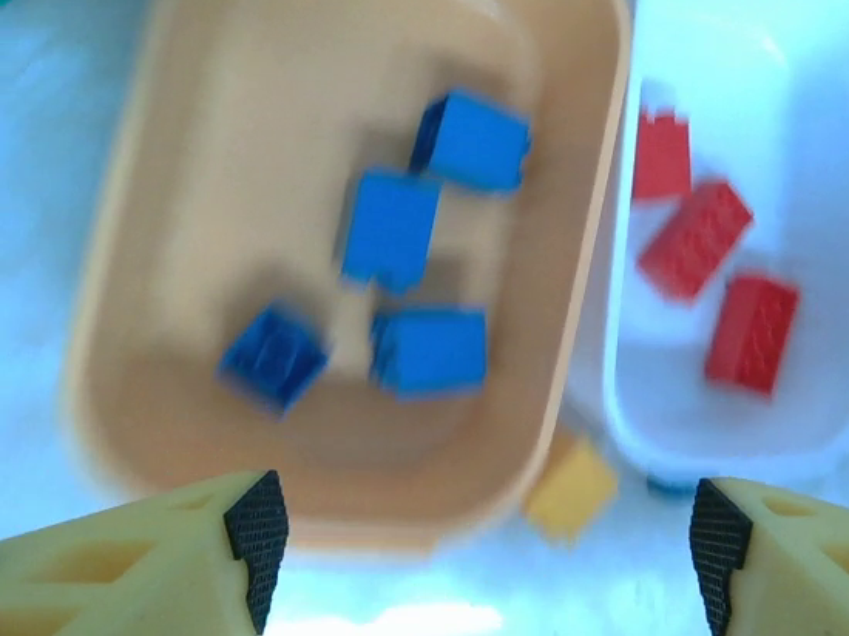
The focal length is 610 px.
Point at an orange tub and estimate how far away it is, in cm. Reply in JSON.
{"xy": [230, 94], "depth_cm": 24.3}
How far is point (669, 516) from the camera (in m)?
0.34
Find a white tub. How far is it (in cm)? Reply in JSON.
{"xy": [772, 62], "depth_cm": 33.7}
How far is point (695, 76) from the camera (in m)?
0.33
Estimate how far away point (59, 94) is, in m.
0.22
